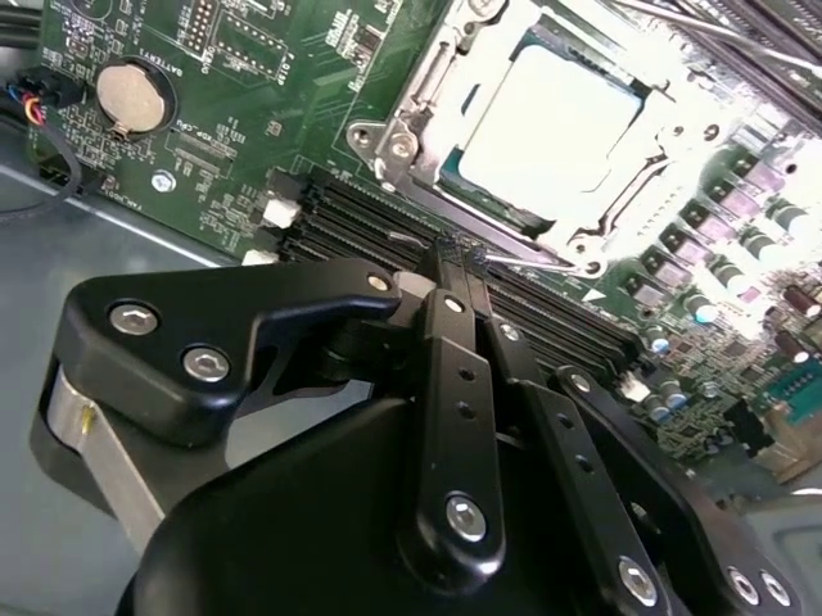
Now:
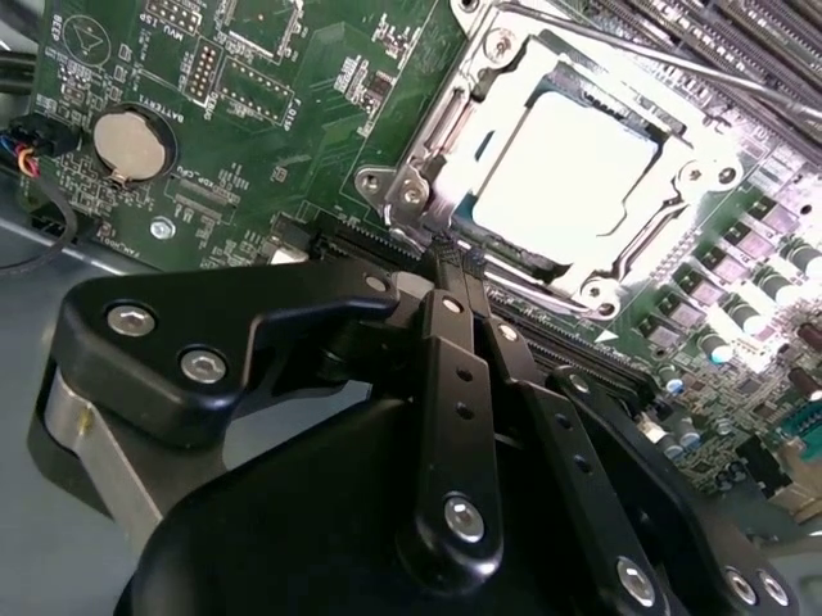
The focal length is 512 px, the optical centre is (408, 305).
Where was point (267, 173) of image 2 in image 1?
[262, 128]
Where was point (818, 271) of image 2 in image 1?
[803, 231]
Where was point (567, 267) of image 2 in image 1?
[552, 223]
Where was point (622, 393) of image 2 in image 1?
[608, 352]
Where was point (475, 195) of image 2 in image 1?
[462, 149]
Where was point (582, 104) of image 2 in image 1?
[566, 58]
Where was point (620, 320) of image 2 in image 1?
[607, 279]
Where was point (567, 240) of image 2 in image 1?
[553, 195]
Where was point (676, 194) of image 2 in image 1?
[660, 151]
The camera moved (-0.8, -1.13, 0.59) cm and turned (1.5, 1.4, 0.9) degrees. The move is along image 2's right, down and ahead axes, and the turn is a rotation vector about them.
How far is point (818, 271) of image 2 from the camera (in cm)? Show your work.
Same point in image 1: (803, 231)
Lens distortion: small
With the camera's turn undone = (803, 231) rotated by (-1.5, -1.4, -0.9) degrees = (781, 240)
Disparity in x = 781 - 818 = -37 px
Pixels from centre = 781 - 408 = 373 px
Depth = (focal length * move right - pixels from centre * move ahead) / disparity = (512 * (-0.8) - 373 * 0.59) / (-37) = (-409.6 - 220.07) / (-37) = -629.67 / (-37) = 17.0 cm
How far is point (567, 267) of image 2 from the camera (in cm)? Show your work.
Same point in image 1: (552, 223)
Lens distortion: small
With the camera's turn undone = (552, 223) rotated by (-1.5, -1.4, -0.9) degrees = (537, 235)
Disparity in y = 235 - 267 = -32 px
Pixels from centre = 235 - 305 = -70 px
Depth = (focal length * move down - pixels from centre * move ahead) / disparity = (512 * (-1.13) - (-70) * 0.59) / (-32) = (-578.56 - (-41.3)) / (-32) = -537.26 / (-32) = 16.8 cm
